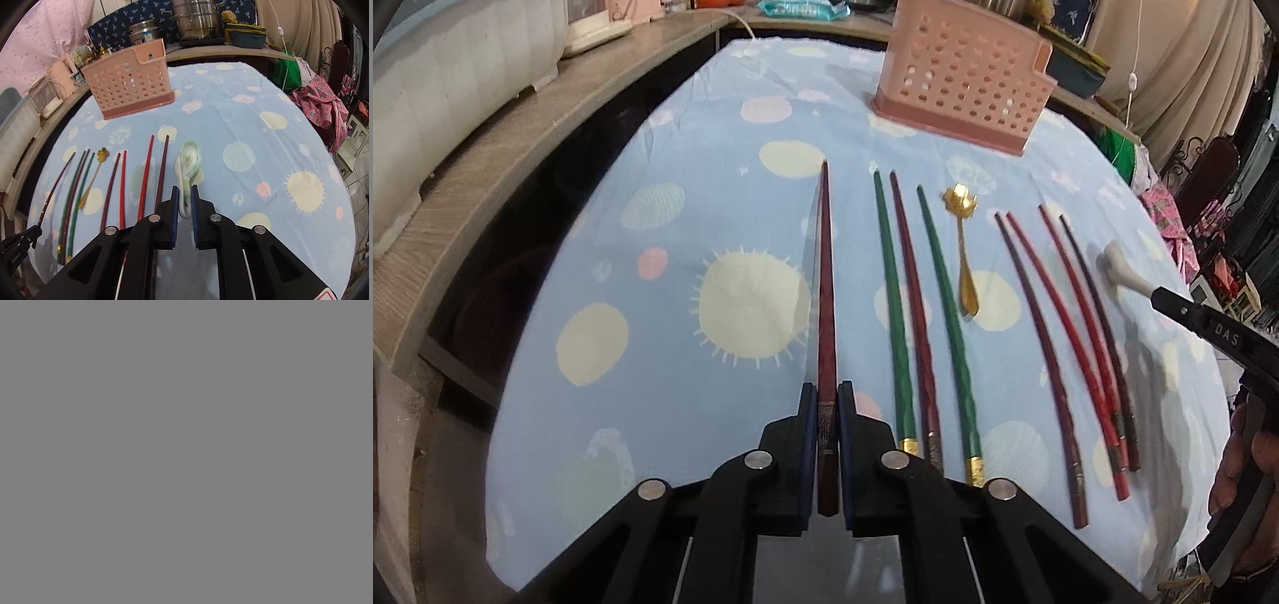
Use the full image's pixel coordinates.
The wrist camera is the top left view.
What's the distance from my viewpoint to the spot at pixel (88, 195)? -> Around 18.6 cm
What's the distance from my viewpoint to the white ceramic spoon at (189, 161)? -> Around 14.5 cm
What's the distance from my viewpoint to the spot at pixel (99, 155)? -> Around 22.5 cm
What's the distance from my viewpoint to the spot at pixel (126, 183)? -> Around 19.0 cm
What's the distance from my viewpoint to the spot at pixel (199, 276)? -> Around 10.5 cm
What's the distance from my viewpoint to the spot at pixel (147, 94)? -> Around 27.9 cm
